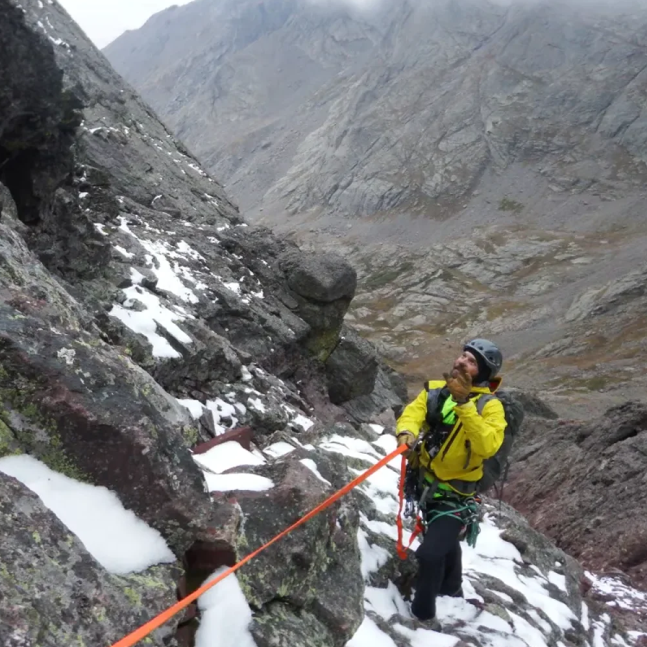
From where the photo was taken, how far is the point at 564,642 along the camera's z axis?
8090 millimetres

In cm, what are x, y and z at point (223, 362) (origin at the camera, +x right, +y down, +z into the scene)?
(-266, 104, 1390)

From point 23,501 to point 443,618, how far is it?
5868 mm

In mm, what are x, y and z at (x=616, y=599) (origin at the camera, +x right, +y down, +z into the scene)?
(6649, 6252, 11780)

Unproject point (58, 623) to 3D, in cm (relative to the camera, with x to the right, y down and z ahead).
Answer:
(-159, 180, 313)

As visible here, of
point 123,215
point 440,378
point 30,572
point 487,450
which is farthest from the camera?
point 440,378

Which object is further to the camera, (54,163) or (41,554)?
(54,163)

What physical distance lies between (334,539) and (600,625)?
6.95 metres

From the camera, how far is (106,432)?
172 inches

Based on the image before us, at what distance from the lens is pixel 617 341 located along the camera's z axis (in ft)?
232

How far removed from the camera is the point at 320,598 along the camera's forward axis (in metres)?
5.39

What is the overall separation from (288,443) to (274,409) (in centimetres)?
400

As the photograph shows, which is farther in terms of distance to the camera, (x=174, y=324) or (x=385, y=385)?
(x=385, y=385)

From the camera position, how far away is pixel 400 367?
75324mm

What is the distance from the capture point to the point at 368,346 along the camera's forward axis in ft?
85.2

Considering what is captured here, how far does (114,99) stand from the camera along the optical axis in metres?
29.7

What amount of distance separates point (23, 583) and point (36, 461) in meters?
1.23

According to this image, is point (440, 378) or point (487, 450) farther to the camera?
point (440, 378)

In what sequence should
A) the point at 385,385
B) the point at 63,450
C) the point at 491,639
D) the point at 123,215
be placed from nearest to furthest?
the point at 63,450
the point at 491,639
the point at 123,215
the point at 385,385

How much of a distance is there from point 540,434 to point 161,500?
2959 cm

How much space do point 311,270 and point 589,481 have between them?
43.1 ft

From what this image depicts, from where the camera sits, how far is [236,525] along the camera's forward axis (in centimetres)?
475

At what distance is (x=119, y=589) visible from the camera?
365 cm
